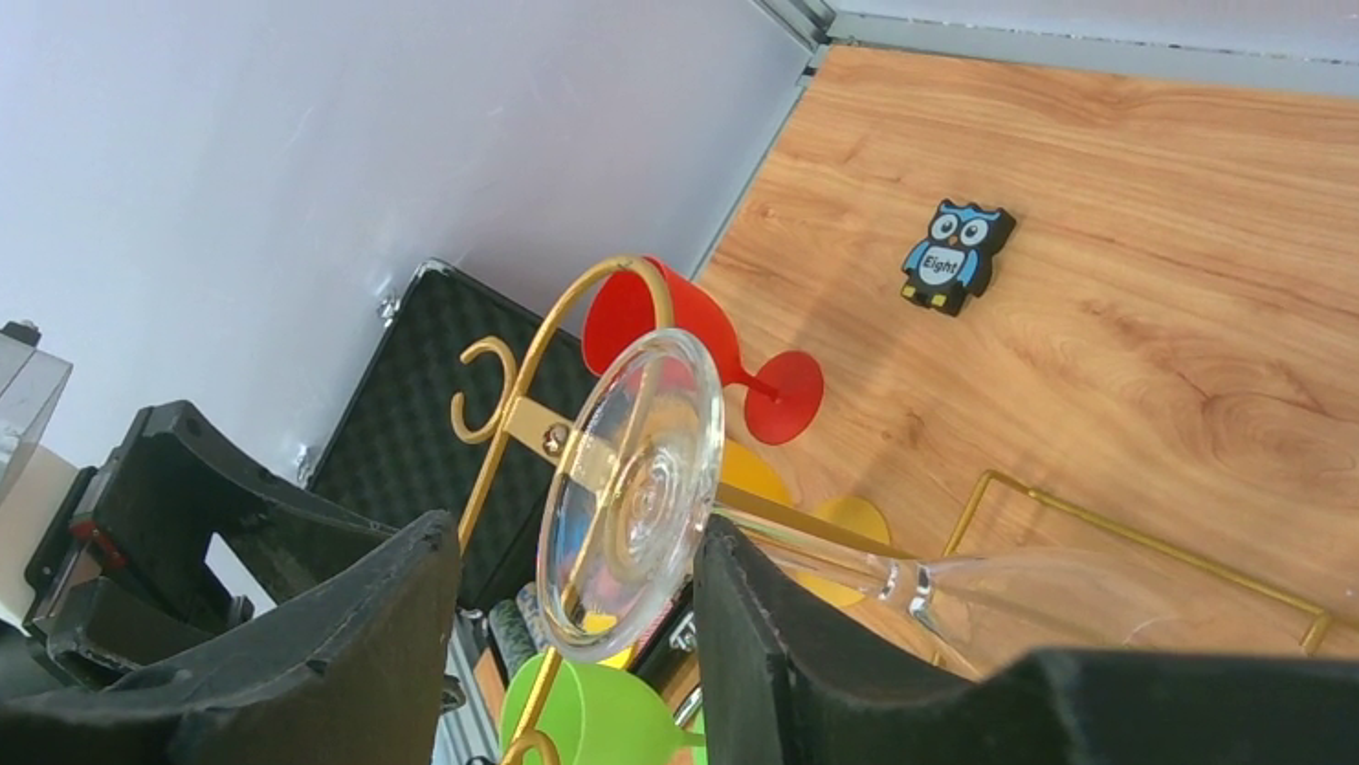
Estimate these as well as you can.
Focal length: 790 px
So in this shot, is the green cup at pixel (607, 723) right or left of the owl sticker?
left
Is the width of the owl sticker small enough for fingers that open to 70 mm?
yes
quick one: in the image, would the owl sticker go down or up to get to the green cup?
down
